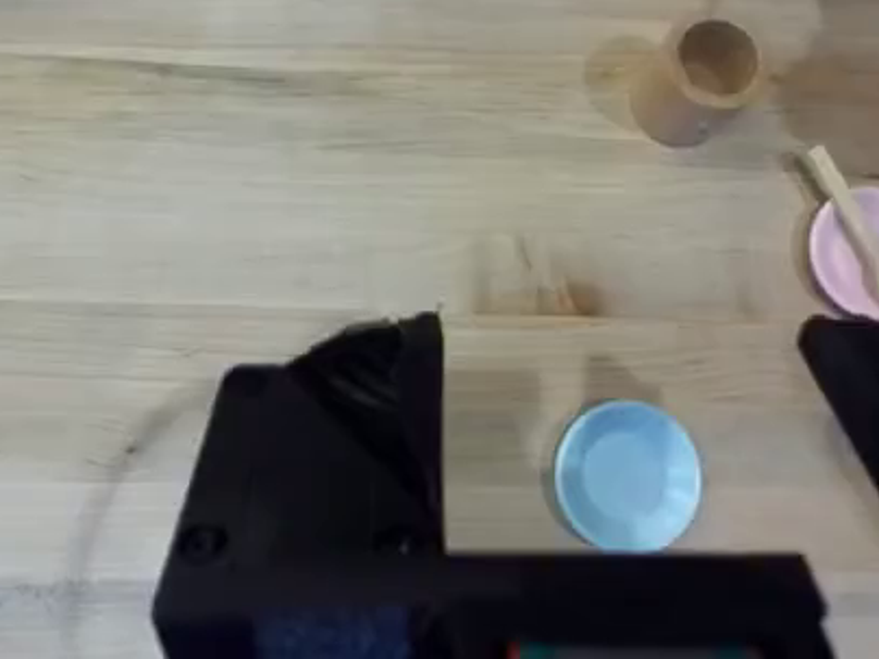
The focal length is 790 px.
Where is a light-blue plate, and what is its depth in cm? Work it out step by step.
Pixel: (627, 475)
Edge pixels: (555, 476), (699, 476)
Size in the image = 699 - 555 = 144 px
Actual size ≈ 7.8 cm
Depth = focal length × actual size / size in the image = 790 × 7.8 / 144 = 42.8 cm
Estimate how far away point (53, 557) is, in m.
0.391
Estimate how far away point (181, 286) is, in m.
0.423
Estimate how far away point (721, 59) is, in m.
0.437
